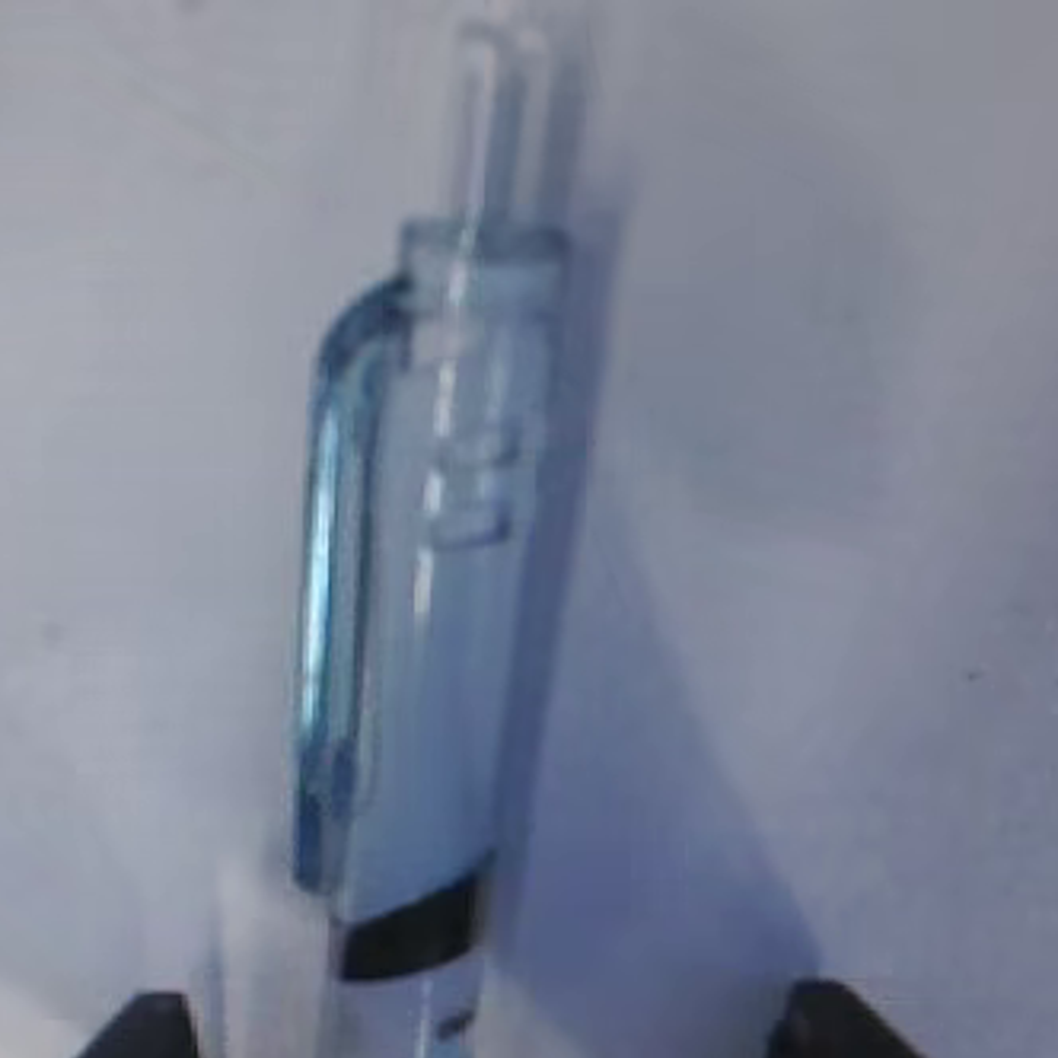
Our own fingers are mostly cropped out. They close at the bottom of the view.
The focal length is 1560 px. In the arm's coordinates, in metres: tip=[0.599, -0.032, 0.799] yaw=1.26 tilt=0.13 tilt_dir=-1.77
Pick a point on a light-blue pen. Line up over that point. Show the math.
Light-blue pen: pixel (431, 374)
Going straight down, the gripper lands at: (475, 1032)
Offset right in the image ~ -0.003 m
Offset up in the image ~ 0.051 m
Image right, in the arm's axes = (cos(yaw), sin(yaw)) = (cos(1.26), sin(1.26)) = (0.306, 0.952)
Image up, in the arm's axes = (-sin(yaw), cos(yaw)) = (-0.952, 0.306)
Move = offset right * image right + offset up * image up = -0.003 * (0.306, 0.952) + 0.051 * (-0.952, 0.306) = (-0.049, 0.013) m
New position = tip + move = (0.599, -0.032) + (-0.049, 0.013) = (0.550, -0.019) m
Length of the move = sqrt((-0.049)**2 + 0.013**2) = 0.051 m
Lined up to begin with (within 0.02 m)? 0.051 >= 0.02, so no
